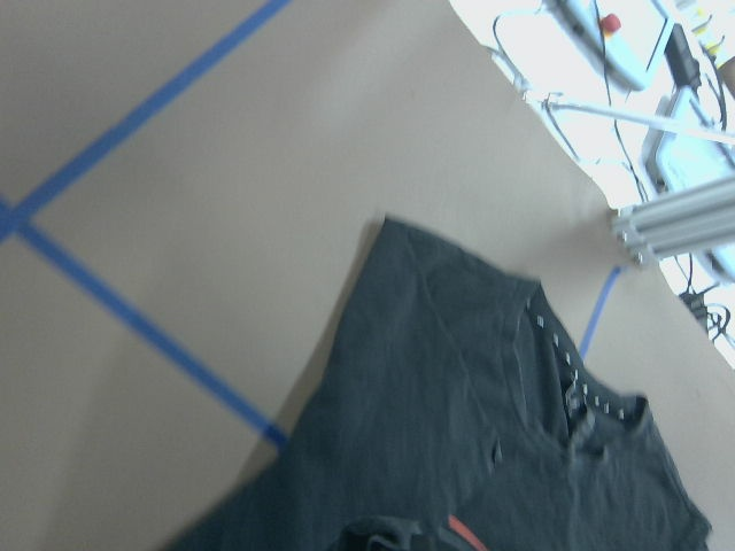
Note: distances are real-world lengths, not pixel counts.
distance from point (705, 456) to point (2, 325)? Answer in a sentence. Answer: In the real scene, point (705, 456) and point (2, 325) are separated by 664 mm, point to point.
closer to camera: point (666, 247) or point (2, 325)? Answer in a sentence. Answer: Measured from the camera, the closer of point (666, 247) and point (2, 325) is point (2, 325).
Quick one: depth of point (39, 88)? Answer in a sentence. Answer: Relative to the camera, point (39, 88) sits at a depth of 299 mm.
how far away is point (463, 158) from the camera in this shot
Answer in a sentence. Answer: In camera coordinates, point (463, 158) has a depth of 473 mm.
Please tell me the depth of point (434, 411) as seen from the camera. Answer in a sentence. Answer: From the viewpoint of this photo, point (434, 411) is 399 mm away.
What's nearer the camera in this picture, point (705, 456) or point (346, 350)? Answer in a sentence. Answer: Out of point (705, 456) and point (346, 350), closest to the camera is point (346, 350).
